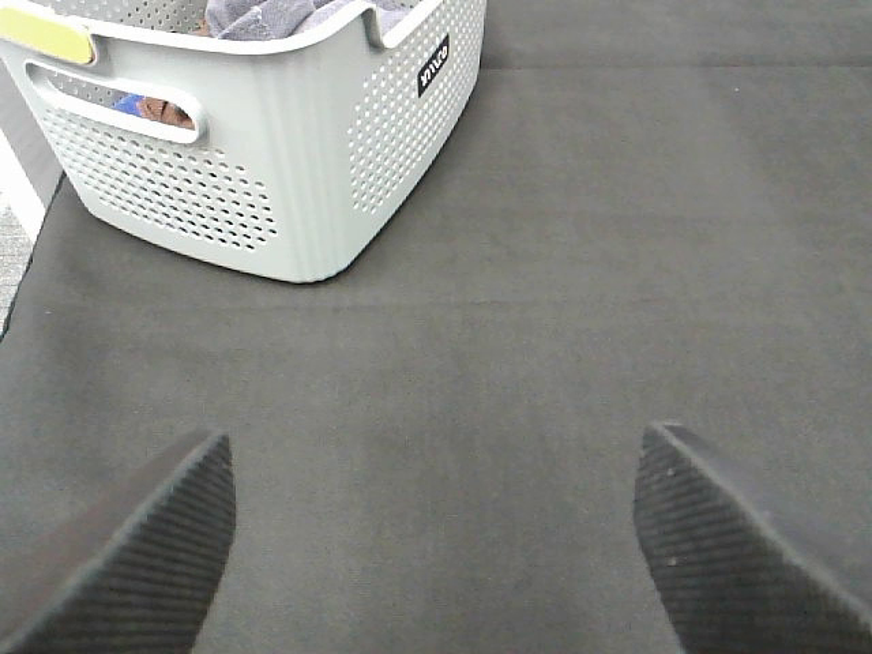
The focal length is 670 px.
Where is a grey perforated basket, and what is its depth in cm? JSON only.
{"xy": [286, 162], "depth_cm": 39.3}
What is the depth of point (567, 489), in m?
0.385
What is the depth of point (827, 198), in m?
0.559
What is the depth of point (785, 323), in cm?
46.9
